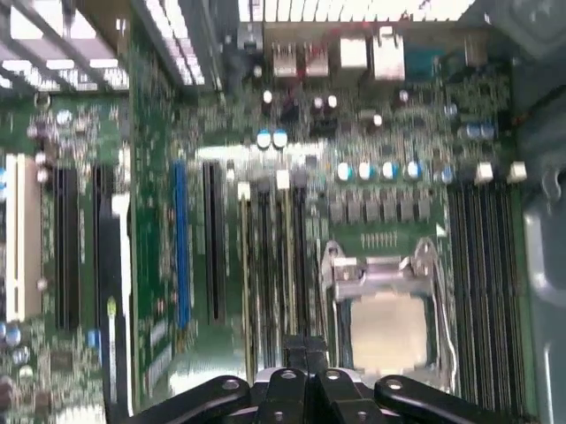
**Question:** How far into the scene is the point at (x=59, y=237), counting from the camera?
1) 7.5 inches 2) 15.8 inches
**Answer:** 1)

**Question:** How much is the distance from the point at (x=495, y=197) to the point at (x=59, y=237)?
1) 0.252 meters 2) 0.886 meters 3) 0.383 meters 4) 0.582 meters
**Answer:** 1)

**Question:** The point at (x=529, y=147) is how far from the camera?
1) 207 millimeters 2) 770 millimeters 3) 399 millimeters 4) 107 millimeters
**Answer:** 1)

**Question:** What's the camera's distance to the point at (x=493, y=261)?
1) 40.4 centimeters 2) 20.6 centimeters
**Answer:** 2)

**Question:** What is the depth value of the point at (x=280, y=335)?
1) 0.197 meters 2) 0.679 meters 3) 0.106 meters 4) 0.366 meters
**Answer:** 1)

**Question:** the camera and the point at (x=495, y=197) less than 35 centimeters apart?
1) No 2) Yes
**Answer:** 2)

